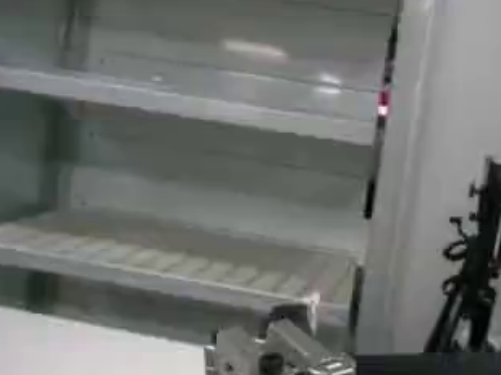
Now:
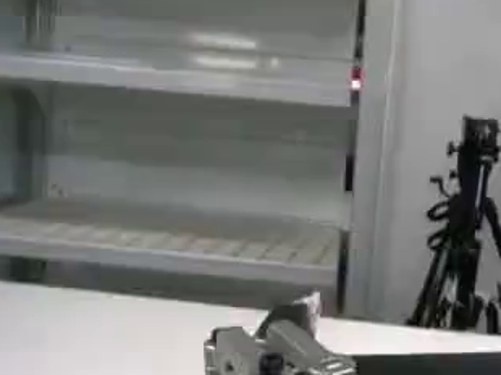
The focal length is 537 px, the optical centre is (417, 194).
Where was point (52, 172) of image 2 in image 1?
[76, 183]
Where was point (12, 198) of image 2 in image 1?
[36, 207]
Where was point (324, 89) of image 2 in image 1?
[345, 125]
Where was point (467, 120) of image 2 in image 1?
[491, 163]
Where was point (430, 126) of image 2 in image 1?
[452, 166]
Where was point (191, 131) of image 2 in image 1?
[214, 152]
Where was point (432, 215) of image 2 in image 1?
[448, 254]
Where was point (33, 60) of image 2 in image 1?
[64, 79]
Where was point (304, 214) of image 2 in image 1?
[320, 242]
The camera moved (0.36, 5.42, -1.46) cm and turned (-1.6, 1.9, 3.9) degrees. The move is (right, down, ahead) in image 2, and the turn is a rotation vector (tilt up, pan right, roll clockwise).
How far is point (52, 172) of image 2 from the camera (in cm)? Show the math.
Match in image 1: (76, 183)
Lens distortion: small
With the camera's turn undone = (76, 183) rotated by (1.6, -1.9, -3.9) degrees = (50, 192)
Disparity in y = 192 − 172 = 20 px
Pixels from centre = 192 − 194 = -2 px
Depth = (focal length × move down − pixels from centre × move ahead) ÷ disparity = (537 × 5.42 − (-2) × (-1.46)) ÷ 20 = (2910.54 − 2.92) ÷ 20 = 2907.62 ÷ 20 = 145.4 cm
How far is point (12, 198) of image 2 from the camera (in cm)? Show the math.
Match in image 1: (36, 207)
Lens distortion: too large to triangulate
Depth ≈ 138.4 cm
